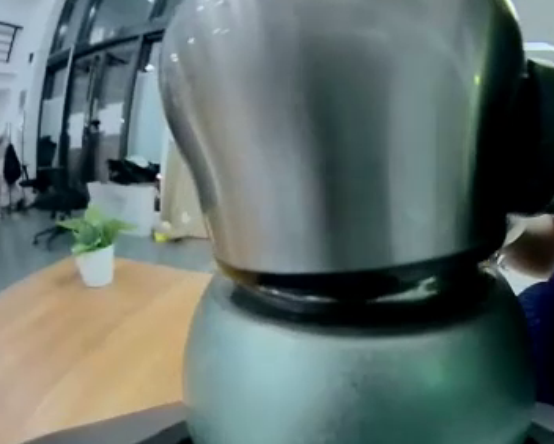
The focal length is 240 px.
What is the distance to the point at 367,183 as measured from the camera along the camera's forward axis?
0.04m

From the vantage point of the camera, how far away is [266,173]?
0.05 meters

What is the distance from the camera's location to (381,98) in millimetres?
36

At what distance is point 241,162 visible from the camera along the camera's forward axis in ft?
0.17

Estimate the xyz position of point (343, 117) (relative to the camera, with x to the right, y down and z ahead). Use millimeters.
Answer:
(10, -18, 39)

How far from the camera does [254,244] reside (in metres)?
0.05

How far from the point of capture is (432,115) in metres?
0.03

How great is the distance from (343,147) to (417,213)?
0.056 feet

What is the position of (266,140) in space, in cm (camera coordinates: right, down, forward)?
(-0.2, -1.5, 4.6)

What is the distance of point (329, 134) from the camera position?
0.134 ft

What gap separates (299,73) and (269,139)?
1.3cm

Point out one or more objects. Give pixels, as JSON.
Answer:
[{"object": "travel cup", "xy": [359, 413]}]

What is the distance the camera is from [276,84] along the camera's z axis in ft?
0.14
